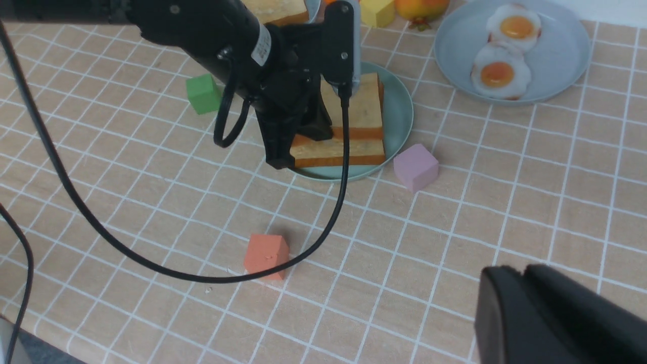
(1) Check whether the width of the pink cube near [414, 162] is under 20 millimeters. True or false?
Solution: False
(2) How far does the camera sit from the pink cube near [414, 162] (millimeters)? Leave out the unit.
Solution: 494
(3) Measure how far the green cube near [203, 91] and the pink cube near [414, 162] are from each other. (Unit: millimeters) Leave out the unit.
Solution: 291
